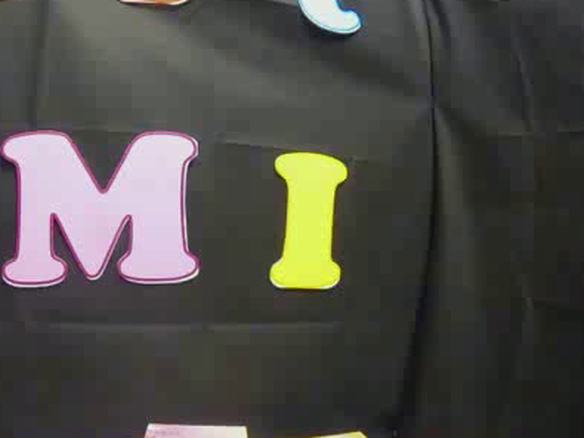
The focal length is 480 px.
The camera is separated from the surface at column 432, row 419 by one hundred seven centimetres.
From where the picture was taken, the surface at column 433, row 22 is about one hundred twenty-one centimetres away.
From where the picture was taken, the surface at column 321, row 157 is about one hundred three centimetres away.
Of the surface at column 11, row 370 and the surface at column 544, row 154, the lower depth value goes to the surface at column 11, row 370.
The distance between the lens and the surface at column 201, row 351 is eighty-nine centimetres.
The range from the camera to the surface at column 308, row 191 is one hundred one centimetres.
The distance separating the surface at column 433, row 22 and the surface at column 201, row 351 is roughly one hundred fourteen centimetres.
